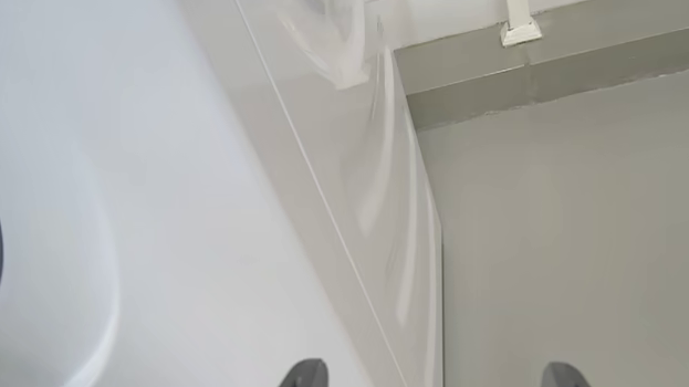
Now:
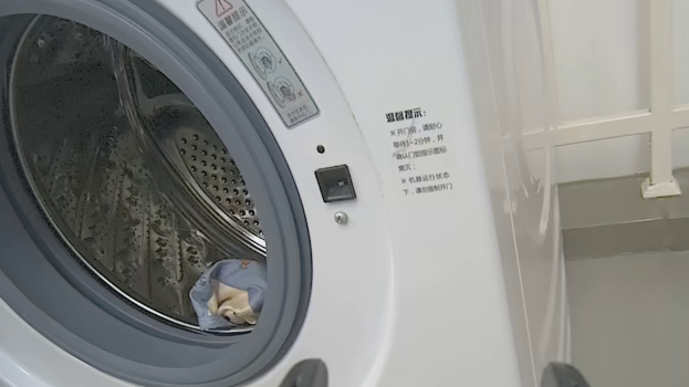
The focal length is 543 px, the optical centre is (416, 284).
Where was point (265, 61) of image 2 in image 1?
out of view
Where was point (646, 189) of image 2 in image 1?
[505, 36]
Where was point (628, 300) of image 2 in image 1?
[496, 162]
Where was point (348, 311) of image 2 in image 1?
[49, 199]
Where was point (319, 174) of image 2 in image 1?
out of view
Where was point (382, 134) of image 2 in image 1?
out of view
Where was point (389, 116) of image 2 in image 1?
out of view
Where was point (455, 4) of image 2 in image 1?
out of view
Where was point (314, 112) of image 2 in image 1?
out of view
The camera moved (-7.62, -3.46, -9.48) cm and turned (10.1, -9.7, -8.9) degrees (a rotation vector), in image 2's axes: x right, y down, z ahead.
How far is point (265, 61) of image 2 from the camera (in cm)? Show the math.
In image 1: out of view, so can't triangulate
Depth by eye ≈ 29.7 cm
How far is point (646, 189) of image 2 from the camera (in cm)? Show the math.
In image 1: (505, 36)
Lens distortion: small
Without the rotation = (505, 36) rotated by (-10.1, 9.7, 8.9) degrees = (625, 158)
Disparity in y = 158 - 189 = -31 px
Pixels from centre = 158 - 284 = -126 px
Depth = (focal length × move down - pixels from centre × move ahead) / disparity = (543 × (-3.46) - (-126) × (-9.48)) / (-31) = (-1878.78 - 1194.48) / (-31) = -3073.26 / (-31) = 99.1 cm
